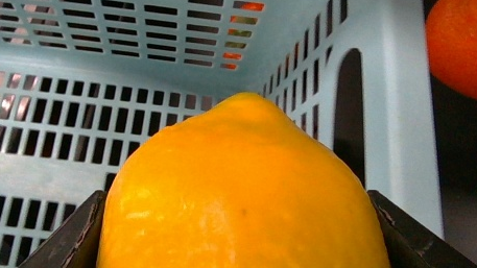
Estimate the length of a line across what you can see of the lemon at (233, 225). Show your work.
Real size ≈ 5.4 cm
Edge pixels: (102, 225), (379, 225)
Size in pixels = 379 - 102 = 277 px
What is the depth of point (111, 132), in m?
0.338
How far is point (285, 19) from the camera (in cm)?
26.9
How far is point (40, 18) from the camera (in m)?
0.300
